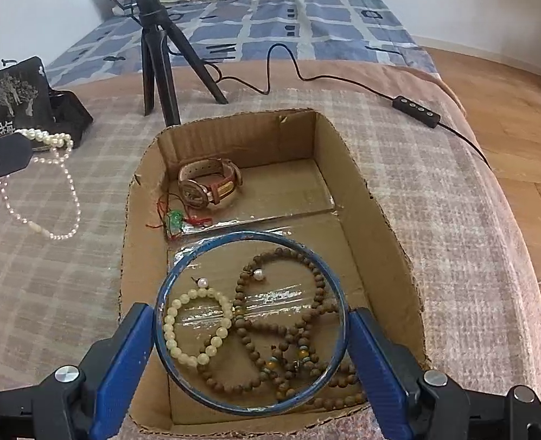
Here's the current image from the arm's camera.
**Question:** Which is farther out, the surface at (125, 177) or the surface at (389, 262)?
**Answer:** The surface at (125, 177).

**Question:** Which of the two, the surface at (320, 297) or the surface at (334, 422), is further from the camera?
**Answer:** The surface at (320, 297).

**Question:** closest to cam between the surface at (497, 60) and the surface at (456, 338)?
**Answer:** The surface at (456, 338).

